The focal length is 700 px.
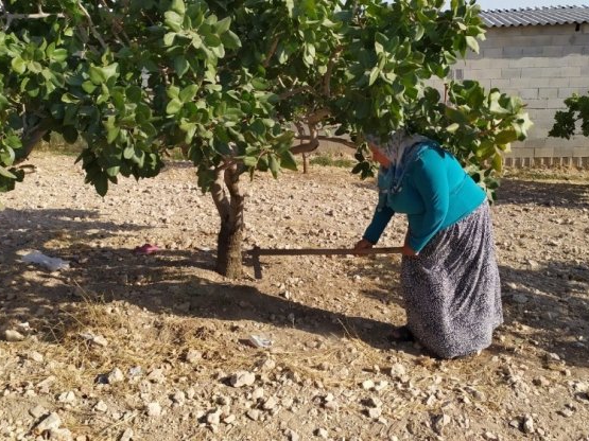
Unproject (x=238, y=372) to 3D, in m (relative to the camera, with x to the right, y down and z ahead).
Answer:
(-0.26, 0.72, 3.29)

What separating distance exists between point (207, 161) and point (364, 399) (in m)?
1.29

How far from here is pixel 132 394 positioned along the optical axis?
3.15m

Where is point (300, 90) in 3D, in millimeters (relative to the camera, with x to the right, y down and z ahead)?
(33, -662, 3542)

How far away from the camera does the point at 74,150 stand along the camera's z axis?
38.3 feet

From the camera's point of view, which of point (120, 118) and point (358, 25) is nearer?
point (120, 118)

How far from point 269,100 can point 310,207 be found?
14.6 ft

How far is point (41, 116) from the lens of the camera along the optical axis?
283 centimetres

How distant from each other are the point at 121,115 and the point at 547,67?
959 centimetres

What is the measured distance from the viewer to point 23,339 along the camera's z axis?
366 centimetres

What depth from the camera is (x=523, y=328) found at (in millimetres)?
3988

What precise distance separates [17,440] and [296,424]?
1.12 m

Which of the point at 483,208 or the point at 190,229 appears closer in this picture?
the point at 483,208

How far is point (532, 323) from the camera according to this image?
4066 mm

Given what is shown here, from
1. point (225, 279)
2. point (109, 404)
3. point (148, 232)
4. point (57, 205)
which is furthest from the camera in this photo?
point (57, 205)

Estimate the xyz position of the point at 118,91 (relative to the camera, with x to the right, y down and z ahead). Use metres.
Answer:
(-0.61, -0.45, 2.46)

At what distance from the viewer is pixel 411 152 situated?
315 cm

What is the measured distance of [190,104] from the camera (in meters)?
2.50

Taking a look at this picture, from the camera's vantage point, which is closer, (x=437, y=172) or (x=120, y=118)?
(x=120, y=118)

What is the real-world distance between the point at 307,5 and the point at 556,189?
7.23m

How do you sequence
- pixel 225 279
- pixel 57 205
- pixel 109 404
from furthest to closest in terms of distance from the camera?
pixel 57 205, pixel 225 279, pixel 109 404

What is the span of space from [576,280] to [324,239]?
80.0 inches

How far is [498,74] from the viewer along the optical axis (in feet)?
35.6
